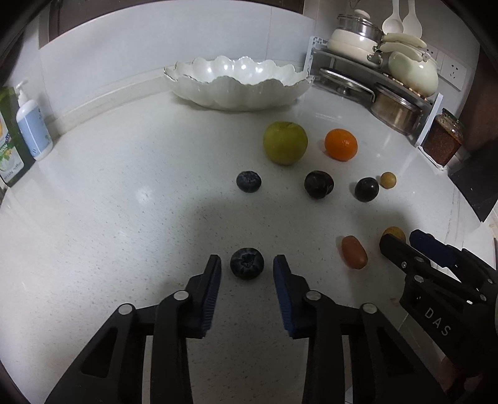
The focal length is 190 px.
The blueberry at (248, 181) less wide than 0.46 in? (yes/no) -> no
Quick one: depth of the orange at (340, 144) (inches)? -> Approximately 8.0 in.
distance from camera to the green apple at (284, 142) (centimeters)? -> 17.4 cm.
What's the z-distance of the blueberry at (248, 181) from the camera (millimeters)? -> Somewhere near 168 mm.
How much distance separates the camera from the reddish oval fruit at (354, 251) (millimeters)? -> Roughly 130 mm.
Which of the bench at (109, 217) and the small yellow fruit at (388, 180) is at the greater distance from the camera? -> The small yellow fruit is the farther one.
